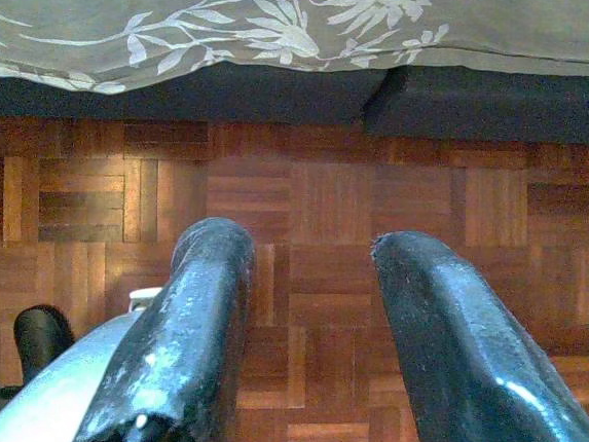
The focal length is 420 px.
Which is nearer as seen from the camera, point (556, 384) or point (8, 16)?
point (556, 384)

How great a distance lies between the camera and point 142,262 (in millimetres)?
662

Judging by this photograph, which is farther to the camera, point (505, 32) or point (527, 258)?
point (527, 258)

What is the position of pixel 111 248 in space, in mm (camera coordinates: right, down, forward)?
(-292, 43, 658)

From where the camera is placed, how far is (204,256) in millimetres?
75

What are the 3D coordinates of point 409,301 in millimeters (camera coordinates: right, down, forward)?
(23, 16, 82)

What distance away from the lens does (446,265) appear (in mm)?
73

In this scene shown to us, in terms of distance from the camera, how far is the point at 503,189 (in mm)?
721

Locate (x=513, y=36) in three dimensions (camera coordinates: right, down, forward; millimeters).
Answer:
(205, -173, 378)

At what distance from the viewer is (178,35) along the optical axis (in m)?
0.354

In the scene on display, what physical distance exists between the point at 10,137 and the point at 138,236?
0.841 ft

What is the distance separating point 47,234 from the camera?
65.3 cm

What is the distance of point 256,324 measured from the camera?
680mm

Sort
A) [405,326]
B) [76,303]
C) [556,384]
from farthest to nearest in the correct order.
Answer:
[76,303] → [405,326] → [556,384]

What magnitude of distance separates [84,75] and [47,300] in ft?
1.378

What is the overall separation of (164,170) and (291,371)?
15.41 inches

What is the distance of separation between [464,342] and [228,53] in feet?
1.234

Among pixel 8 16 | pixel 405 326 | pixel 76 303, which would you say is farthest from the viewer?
pixel 76 303

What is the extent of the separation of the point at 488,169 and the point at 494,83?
29.5 cm

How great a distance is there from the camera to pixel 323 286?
0.687 metres

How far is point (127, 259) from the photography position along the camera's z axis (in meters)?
0.660

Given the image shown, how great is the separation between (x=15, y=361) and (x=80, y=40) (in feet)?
1.765

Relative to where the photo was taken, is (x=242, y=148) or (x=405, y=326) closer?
(x=405, y=326)
